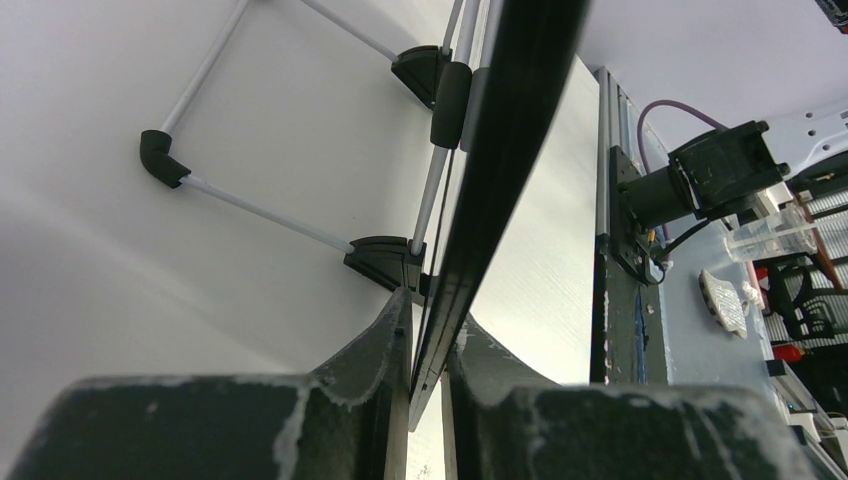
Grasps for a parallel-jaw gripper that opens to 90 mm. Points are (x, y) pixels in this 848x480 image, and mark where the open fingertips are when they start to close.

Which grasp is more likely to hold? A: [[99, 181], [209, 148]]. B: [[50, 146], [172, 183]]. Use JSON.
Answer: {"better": "A", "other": "slips"}

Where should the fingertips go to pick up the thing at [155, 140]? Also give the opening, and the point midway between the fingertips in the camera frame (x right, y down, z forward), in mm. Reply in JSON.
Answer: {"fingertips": [[113, 174], [198, 150]], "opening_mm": 36, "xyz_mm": [-116, -34, 184]}

